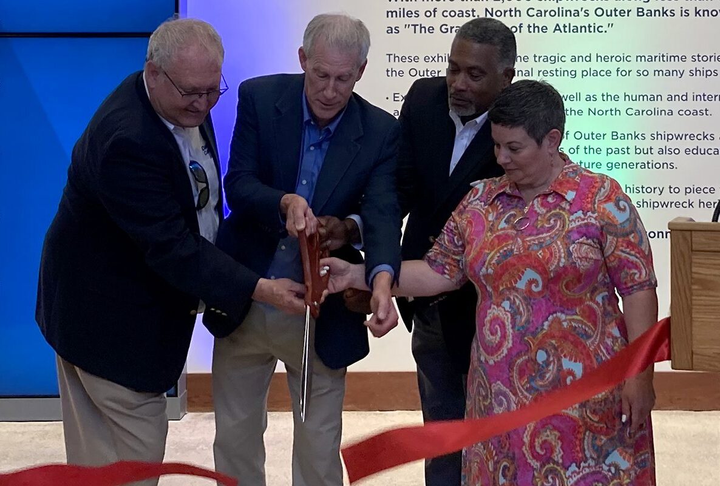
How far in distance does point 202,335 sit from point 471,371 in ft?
8.06

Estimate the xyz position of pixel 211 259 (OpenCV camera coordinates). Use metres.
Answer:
(-0.39, 0.04, 2.40)

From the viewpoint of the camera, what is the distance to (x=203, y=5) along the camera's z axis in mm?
4430

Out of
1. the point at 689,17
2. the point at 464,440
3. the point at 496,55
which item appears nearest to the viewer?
the point at 464,440

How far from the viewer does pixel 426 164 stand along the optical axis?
275 centimetres

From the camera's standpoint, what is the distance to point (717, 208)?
2.10 metres

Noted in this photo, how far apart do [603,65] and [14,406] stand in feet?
11.0

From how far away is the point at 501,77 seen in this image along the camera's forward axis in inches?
105

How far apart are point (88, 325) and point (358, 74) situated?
98cm

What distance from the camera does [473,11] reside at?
441 cm

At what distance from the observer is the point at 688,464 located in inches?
157

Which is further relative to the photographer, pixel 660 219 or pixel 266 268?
pixel 660 219

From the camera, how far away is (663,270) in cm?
451

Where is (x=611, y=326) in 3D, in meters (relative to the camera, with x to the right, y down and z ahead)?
(0.61, 0.20, 2.23)

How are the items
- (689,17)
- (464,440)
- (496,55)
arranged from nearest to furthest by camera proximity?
(464,440) < (496,55) < (689,17)

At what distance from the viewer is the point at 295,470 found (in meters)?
2.73

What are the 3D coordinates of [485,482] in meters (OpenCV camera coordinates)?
(0.32, 0.60, 2.32)

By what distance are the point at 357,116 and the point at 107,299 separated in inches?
32.9

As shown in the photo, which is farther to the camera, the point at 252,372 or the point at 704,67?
the point at 704,67

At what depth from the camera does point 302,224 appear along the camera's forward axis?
229 centimetres

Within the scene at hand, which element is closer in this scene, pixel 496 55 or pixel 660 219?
pixel 496 55

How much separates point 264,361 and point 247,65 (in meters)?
2.16

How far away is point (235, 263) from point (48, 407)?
2.64 meters
